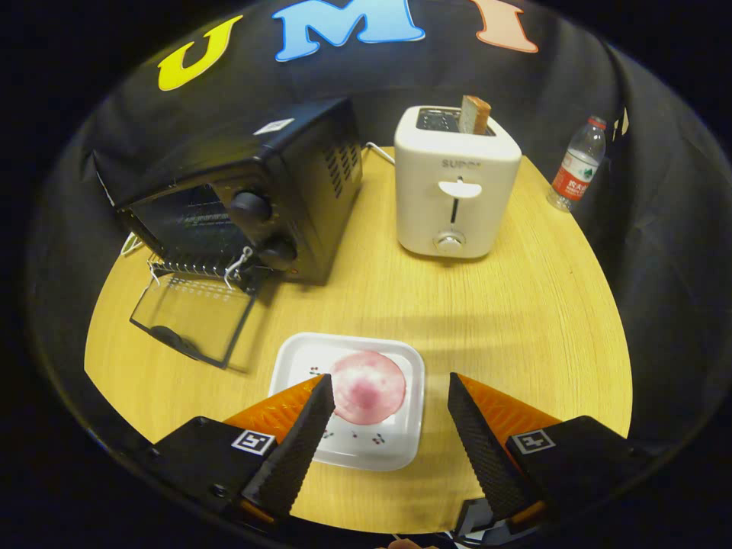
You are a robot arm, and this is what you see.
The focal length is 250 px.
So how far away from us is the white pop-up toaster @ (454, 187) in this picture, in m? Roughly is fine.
0.20 m, roughly.
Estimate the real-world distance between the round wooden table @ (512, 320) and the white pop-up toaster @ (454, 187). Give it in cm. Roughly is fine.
About 18 cm, straight-line.
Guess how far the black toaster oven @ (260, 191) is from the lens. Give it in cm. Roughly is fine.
18 cm, roughly.
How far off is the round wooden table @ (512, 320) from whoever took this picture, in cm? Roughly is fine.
Depth: 23 cm.
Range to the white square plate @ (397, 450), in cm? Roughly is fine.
Looks like 16 cm.
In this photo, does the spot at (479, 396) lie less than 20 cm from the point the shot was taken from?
Yes
